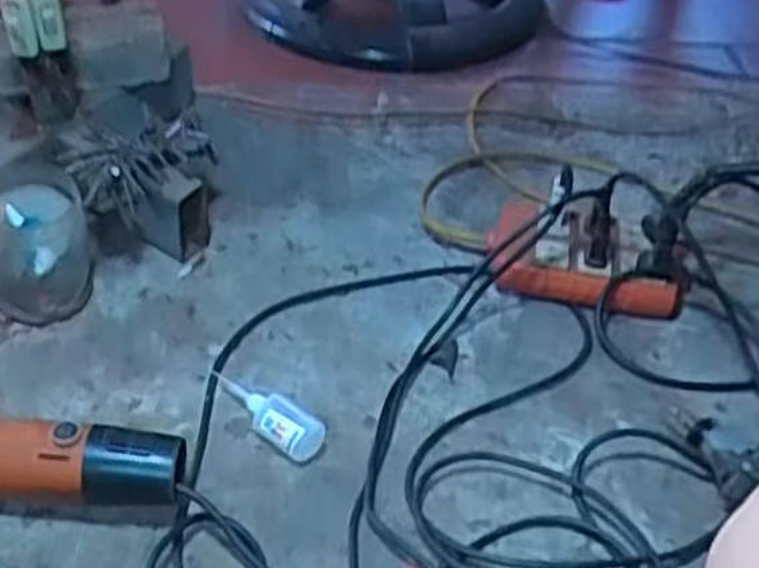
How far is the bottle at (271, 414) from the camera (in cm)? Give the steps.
Endpoints: (217, 374), (318, 452)
True span ≈ 10.8 cm
Apparent span = sqrt((318 - 217)^2 + (452 - 374)^2) = 128 px
Focal length ≈ 980 px
Distance = focal length * true span / apparent span = 980 * 10.8 / 128 = 82.7 cm
